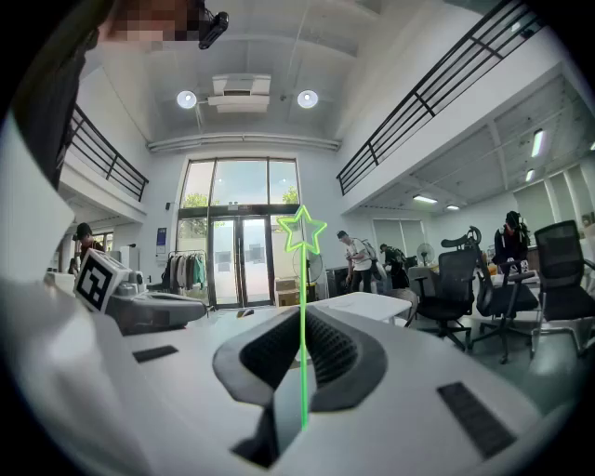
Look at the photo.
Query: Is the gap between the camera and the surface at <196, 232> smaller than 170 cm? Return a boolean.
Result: false
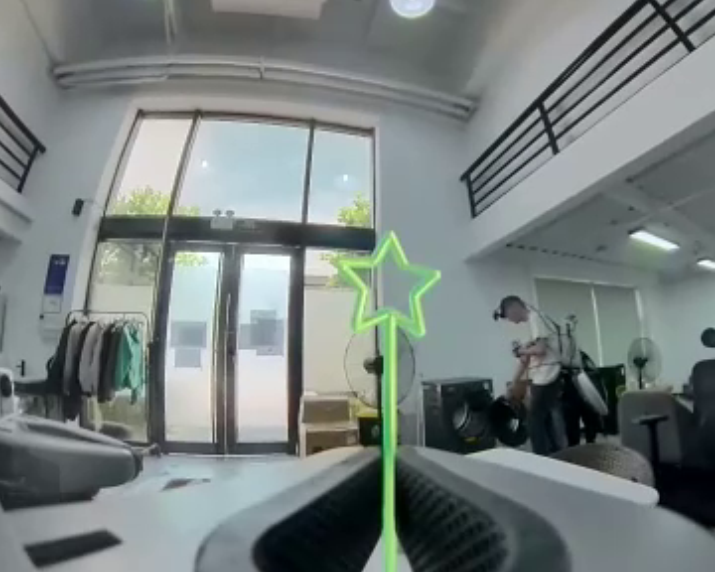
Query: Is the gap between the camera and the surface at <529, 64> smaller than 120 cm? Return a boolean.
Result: false
